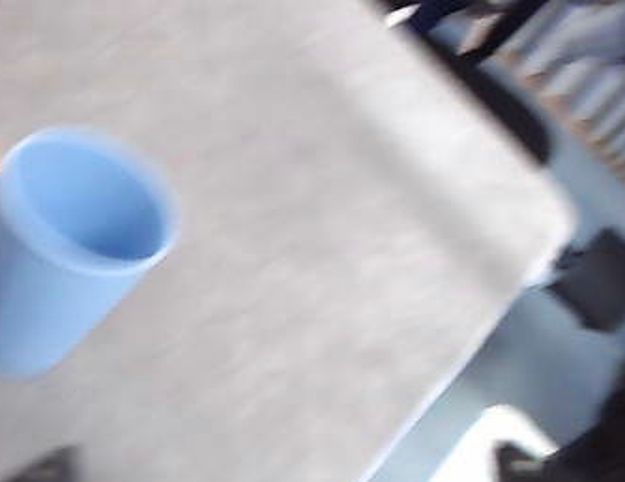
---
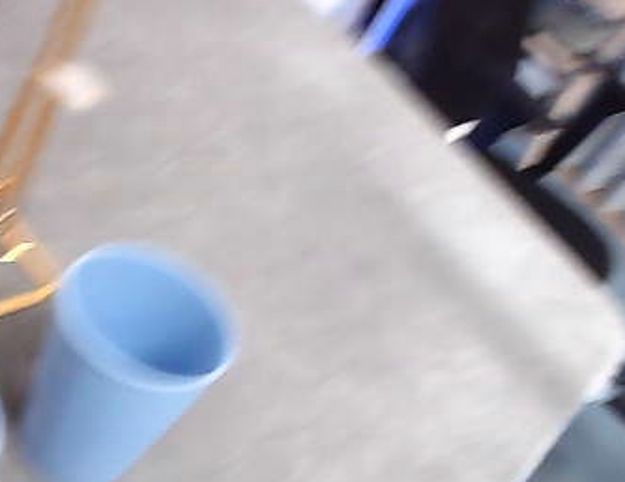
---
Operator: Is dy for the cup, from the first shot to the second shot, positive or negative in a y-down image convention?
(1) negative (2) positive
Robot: (2) positive
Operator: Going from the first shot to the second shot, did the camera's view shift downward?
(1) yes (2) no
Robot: (2) no
